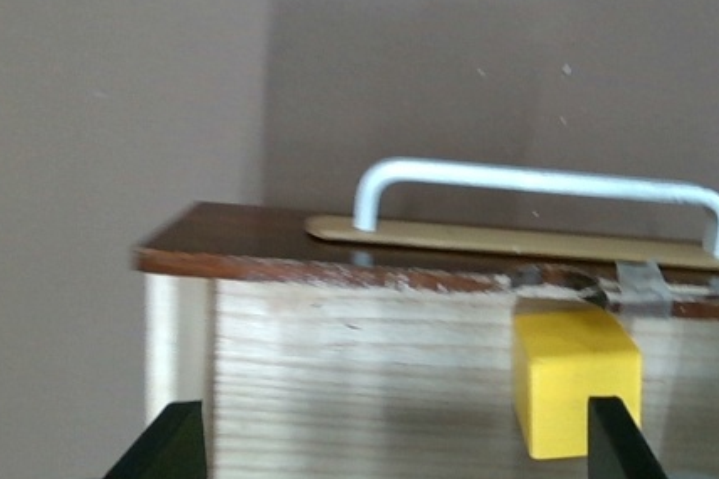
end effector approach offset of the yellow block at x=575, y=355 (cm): 11
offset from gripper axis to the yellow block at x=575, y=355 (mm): right 70, down 32
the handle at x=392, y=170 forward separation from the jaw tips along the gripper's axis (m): 0.12
